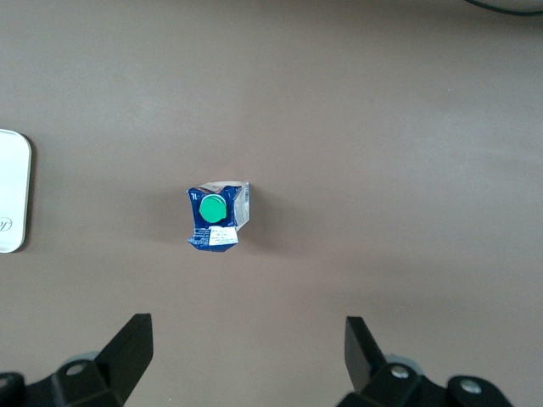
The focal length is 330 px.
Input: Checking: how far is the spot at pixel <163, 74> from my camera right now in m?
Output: 0.568
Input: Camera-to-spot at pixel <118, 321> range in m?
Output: 0.619
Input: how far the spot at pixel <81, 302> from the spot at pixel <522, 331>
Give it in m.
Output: 0.844
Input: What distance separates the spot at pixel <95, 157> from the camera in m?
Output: 0.584
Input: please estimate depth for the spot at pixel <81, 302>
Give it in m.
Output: 0.614
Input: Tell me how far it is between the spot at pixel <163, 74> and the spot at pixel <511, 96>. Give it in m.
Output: 0.613
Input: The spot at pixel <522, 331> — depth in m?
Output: 0.626
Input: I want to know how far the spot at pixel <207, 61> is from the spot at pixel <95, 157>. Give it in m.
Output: 0.262
